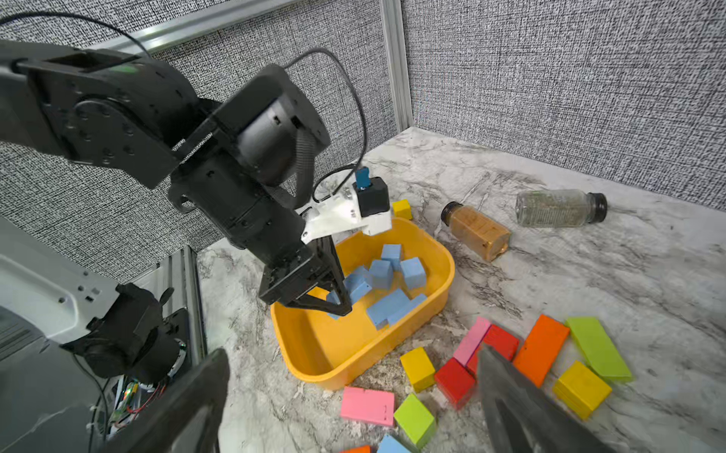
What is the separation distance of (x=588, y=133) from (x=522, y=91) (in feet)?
0.482

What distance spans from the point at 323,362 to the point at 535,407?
1.070 ft

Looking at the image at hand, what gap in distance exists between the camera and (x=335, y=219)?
243 mm

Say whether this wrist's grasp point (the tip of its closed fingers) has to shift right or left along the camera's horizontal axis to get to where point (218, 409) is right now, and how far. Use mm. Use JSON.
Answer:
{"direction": "left", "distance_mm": 48}

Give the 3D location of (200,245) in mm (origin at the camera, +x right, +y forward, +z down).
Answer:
(-421, 701, 68)

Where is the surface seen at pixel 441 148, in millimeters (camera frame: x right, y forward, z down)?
(240, 696, -183)

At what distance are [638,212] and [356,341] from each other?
471 millimetres

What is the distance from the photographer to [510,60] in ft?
1.744

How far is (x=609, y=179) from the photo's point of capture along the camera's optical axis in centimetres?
45.0

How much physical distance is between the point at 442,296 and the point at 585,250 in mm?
238

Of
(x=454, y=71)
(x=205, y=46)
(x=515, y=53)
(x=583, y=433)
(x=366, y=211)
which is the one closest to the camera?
(x=583, y=433)

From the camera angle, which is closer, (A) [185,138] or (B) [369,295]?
(A) [185,138]

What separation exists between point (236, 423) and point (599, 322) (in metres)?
0.463

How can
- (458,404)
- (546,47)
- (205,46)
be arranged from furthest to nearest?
(205,46) > (546,47) > (458,404)

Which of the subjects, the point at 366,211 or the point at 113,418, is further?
the point at 113,418

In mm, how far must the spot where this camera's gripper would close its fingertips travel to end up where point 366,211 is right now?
154

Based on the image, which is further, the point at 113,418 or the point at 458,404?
the point at 113,418

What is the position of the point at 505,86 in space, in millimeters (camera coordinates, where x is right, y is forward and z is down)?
(337, 562, -276)

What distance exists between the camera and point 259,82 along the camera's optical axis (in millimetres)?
168

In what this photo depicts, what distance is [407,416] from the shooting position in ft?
0.854

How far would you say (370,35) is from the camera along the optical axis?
73.4 centimetres

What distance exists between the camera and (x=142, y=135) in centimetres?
16.2

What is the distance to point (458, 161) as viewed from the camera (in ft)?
2.079

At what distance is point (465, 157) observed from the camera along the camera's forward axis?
0.637 m

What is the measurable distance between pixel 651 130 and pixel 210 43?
83.6 cm

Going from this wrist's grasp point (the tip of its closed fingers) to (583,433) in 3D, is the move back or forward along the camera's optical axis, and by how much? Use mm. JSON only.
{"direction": "back", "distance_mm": 35}

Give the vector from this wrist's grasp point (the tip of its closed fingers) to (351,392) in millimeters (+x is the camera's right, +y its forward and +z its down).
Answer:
(-3, 208, 143)
